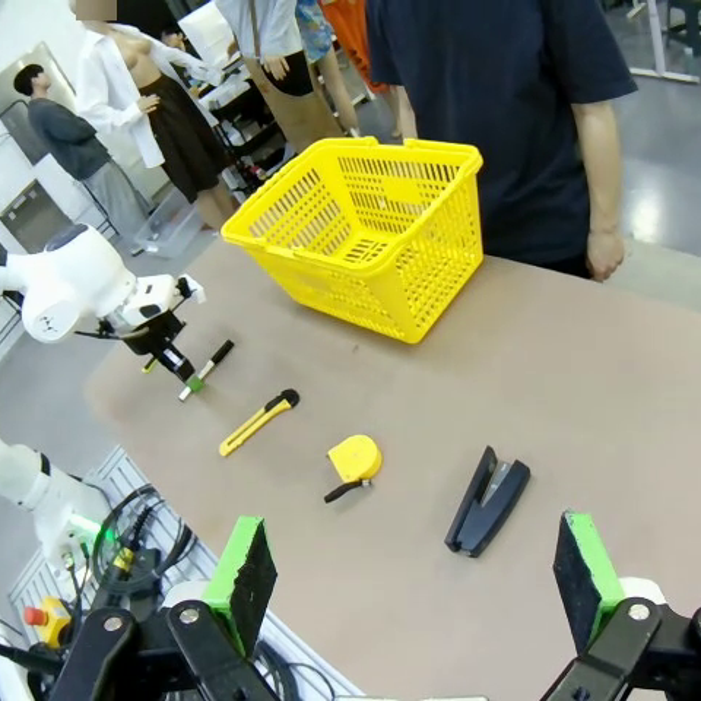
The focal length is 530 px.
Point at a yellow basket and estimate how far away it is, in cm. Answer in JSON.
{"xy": [367, 230], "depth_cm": 94.2}
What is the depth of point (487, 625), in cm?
48.3
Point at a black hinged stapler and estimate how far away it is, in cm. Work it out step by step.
Location: (497, 488)
Endpoints: (465, 496), (507, 516)
Span in pixels = sqrt((507 - 465)^2 + (516 - 496)^2) = 47 px
True span: about 5.0 cm
Depth = focal length * true span / span in pixels = 530 * 5.0 / 47 = 56.4 cm
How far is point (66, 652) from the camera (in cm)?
73.8
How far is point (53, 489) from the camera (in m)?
0.825
